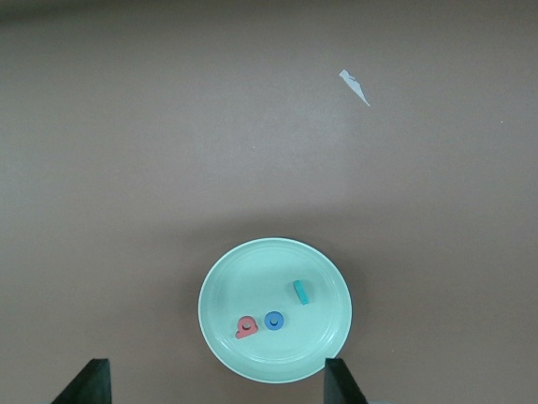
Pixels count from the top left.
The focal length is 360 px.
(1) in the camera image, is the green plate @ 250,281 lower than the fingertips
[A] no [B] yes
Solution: A
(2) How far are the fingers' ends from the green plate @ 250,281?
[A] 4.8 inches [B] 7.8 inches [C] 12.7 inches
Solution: C
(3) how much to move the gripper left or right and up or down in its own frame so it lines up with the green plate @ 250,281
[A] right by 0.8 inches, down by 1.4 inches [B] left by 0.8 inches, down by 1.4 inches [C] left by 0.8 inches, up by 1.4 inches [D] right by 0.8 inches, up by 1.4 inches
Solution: A
